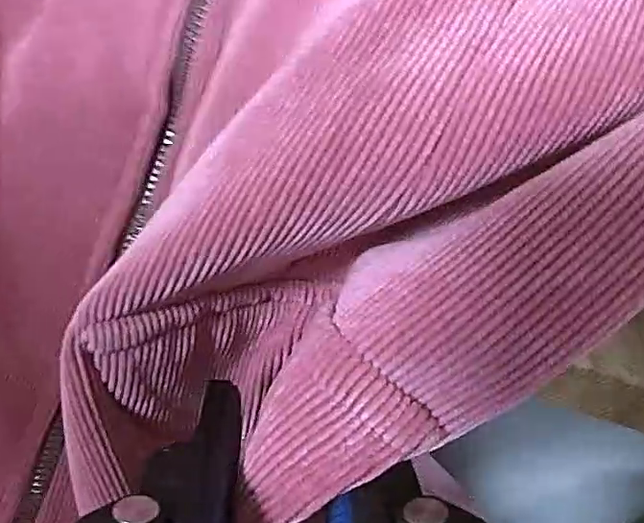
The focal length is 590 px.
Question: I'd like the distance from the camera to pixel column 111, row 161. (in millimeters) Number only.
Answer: 151

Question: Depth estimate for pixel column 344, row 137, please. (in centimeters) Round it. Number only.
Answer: 8

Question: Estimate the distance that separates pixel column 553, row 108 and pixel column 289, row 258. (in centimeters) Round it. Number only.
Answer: 4

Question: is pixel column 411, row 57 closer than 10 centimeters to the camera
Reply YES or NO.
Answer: YES.

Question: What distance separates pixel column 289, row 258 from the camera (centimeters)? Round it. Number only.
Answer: 9

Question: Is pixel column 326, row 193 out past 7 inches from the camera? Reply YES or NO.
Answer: NO.

